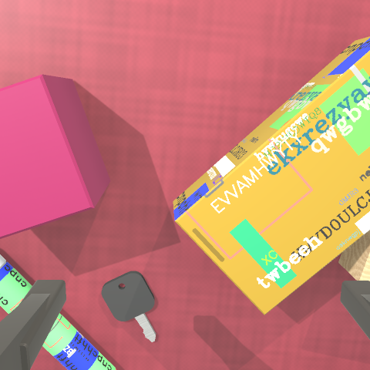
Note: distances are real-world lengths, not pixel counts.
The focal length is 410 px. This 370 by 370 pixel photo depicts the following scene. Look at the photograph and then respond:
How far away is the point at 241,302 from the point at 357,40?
0.526ft

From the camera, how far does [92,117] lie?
222mm

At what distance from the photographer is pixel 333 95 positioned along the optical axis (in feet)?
0.616

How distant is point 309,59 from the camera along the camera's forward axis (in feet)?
0.727

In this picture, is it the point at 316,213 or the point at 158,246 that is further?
the point at 158,246

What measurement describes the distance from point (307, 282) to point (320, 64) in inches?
4.98

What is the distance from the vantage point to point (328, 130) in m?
0.191

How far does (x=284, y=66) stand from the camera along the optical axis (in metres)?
0.221

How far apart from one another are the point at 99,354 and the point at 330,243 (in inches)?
5.82

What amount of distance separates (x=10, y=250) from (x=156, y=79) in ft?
0.420

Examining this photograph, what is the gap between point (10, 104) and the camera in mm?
163

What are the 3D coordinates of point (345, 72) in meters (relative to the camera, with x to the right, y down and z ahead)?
(0.072, -0.051, 0.186)

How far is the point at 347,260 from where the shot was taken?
23.7cm

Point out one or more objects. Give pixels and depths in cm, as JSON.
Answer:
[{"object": "block", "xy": [16, 159], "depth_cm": 16.7}, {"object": "box", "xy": [313, 173], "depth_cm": 19.5}, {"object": "key", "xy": [130, 300], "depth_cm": 24.3}, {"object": "marker", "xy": [10, 294], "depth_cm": 22.3}]

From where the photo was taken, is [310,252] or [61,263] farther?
[61,263]

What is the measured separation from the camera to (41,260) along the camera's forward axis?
0.782ft

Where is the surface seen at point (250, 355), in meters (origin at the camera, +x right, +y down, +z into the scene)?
(0.041, 0.107, 0.259)

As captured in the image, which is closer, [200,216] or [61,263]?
[200,216]
